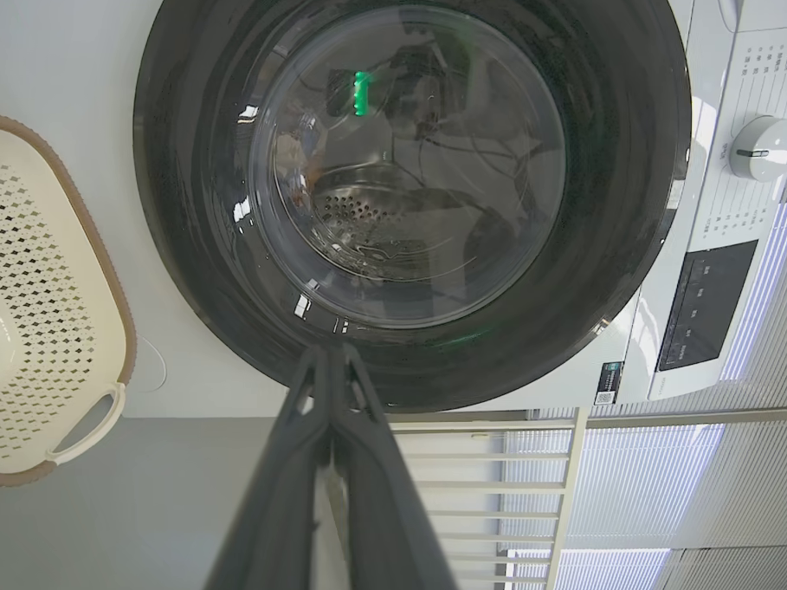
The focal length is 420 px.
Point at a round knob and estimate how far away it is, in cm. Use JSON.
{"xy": [768, 141], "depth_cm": 32.2}
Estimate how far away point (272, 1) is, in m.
0.308
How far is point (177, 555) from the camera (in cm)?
72.8
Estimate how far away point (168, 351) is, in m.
0.516
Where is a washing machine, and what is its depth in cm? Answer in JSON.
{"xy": [441, 171], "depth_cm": 38.9}
